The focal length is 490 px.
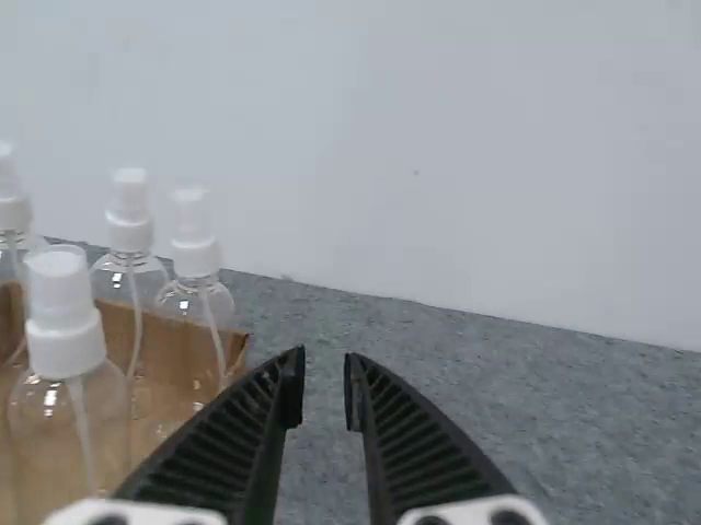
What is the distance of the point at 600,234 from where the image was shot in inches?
19.46

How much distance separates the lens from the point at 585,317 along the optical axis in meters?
0.53

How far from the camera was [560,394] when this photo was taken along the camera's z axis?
41.4 centimetres

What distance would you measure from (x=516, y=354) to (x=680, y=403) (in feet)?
0.47

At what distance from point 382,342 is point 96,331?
0.28 m

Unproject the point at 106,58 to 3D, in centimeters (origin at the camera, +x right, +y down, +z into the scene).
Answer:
(-21.7, -17.5, 42.3)

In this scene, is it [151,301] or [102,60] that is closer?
[151,301]

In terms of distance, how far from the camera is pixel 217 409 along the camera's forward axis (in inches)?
3.94

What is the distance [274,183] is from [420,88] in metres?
0.16

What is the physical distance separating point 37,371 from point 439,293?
0.40m

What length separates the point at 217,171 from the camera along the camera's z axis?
0.46 m

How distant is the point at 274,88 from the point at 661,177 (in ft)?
1.21

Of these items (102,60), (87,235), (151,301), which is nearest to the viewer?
(151,301)

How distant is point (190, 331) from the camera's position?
1.020 ft

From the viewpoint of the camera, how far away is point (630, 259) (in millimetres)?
507

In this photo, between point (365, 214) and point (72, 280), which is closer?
point (72, 280)

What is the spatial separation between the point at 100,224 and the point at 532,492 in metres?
0.44

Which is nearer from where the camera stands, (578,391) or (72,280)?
(72,280)

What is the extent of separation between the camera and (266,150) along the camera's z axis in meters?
0.46

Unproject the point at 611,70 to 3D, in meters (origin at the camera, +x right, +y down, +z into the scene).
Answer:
(0.216, -0.167, 0.429)

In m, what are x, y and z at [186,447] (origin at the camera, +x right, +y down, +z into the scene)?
(-0.032, 0.033, 0.090)

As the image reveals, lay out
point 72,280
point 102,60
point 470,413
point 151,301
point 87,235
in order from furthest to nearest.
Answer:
point 87,235
point 102,60
point 470,413
point 151,301
point 72,280

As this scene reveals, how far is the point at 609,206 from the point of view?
0.48 meters
